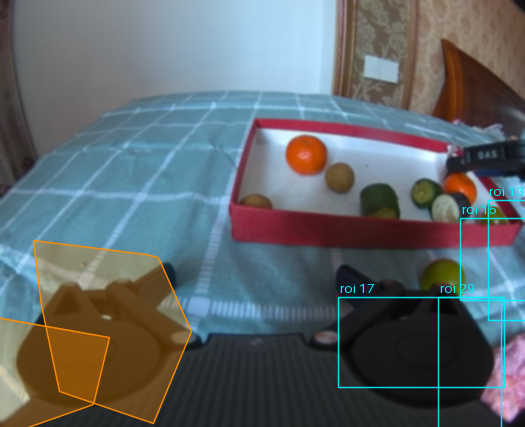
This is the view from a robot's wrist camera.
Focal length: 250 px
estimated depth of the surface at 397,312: 8 cm.
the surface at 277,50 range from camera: 74 cm.
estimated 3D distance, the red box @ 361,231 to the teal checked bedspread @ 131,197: 21 cm.
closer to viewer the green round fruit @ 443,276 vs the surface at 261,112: The green round fruit @ 443,276.
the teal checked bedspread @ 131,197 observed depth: 22 cm.
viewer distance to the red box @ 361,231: 16 cm.
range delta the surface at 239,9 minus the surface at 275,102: 12 cm.
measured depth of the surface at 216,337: 6 cm.
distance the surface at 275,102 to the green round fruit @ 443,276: 48 cm.
